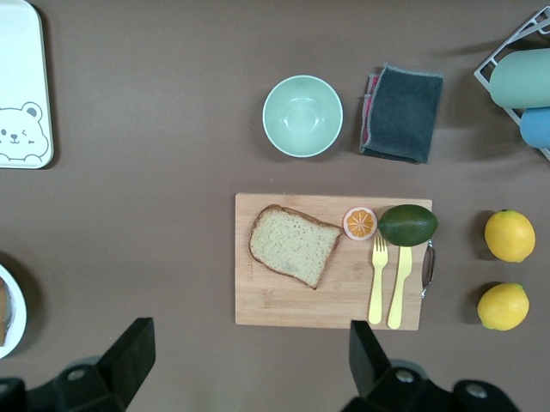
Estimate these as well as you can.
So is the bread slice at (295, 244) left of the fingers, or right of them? right
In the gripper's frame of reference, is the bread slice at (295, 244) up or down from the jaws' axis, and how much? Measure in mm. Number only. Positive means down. 47
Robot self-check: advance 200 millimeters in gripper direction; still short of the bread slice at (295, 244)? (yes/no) Yes.
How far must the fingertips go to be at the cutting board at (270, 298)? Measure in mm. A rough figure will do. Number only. 440
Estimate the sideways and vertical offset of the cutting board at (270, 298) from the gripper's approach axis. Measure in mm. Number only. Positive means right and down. 2, 151
